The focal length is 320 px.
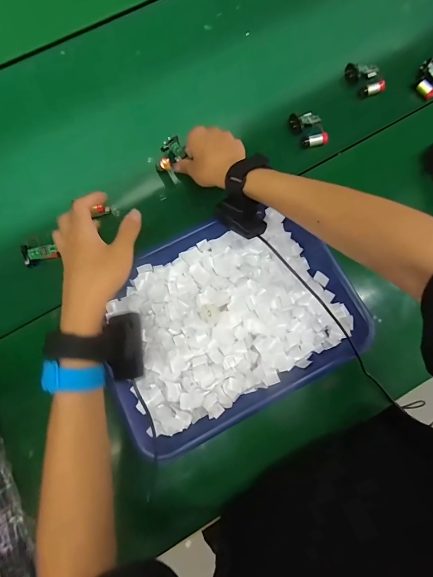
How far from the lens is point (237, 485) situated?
16.00 inches

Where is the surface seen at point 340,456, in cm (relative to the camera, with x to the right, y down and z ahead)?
(15.9, 21.5, 40.6)

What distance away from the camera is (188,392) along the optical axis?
1.326 ft

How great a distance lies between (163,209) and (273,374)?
283 millimetres

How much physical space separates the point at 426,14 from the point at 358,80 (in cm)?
19.2

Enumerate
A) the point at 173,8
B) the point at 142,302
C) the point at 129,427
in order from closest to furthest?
the point at 129,427
the point at 142,302
the point at 173,8

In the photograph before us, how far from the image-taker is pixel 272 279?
441mm

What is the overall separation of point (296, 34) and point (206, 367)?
24.30 inches

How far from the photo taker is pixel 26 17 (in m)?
0.615

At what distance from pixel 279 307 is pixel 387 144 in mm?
339

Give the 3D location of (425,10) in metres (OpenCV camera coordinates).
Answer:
(0.363, -0.483, 0.549)

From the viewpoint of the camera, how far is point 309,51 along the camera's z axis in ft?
1.902

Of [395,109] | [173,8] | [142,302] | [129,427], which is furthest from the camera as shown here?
[173,8]

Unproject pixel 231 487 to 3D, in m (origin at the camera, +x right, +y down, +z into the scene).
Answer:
(0.020, 0.255, 0.405)

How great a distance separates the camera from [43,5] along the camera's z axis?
2.036ft

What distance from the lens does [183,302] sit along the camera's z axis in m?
0.432

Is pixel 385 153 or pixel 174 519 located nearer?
pixel 174 519

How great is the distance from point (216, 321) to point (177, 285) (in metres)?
0.074

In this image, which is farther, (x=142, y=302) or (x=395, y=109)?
(x=395, y=109)

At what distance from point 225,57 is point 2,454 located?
0.796 metres

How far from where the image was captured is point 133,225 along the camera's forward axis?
1.127ft

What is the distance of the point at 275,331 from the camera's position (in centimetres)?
41.6

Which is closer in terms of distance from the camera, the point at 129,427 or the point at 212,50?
the point at 129,427
